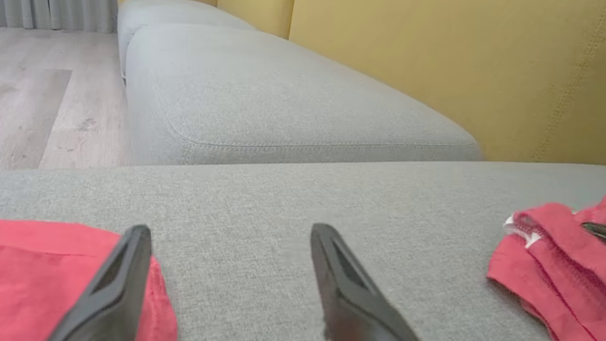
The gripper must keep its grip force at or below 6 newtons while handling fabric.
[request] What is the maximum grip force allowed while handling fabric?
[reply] The maximum grip force allowed is 6 newtons.
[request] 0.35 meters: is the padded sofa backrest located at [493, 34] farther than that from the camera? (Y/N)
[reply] Y
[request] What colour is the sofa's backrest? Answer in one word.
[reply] Yellow
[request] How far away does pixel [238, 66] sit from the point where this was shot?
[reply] approximately 0.809 meters
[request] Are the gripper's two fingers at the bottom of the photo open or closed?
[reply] The gripper's fingers are open.
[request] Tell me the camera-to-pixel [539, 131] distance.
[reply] approximately 0.728 meters
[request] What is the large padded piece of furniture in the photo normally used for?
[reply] It is normally used for sitting or lounging on.
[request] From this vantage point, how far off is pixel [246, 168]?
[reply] approximately 0.378 meters
